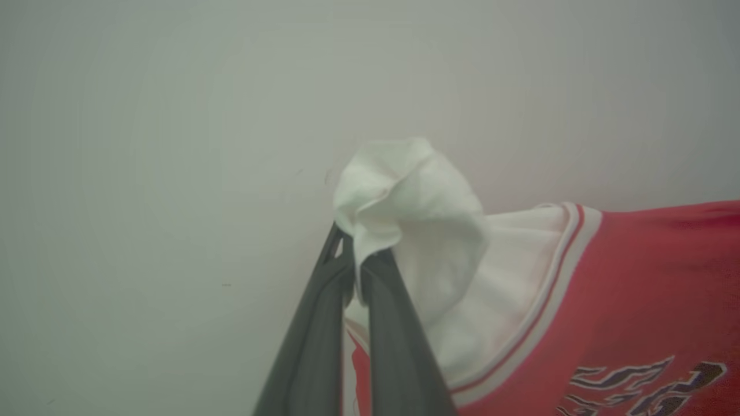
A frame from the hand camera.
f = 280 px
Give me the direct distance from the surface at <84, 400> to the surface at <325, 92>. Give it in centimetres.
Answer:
Best guess: 43.9 centimetres.
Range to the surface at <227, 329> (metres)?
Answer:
That's 0.294 metres.
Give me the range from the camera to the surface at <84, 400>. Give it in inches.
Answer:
11.7 inches from the camera.
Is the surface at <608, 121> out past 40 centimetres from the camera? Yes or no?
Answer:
no
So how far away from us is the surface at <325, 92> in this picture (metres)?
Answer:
0.236 metres from the camera.
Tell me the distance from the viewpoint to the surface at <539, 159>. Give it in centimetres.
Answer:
Approximately 27.2 centimetres.
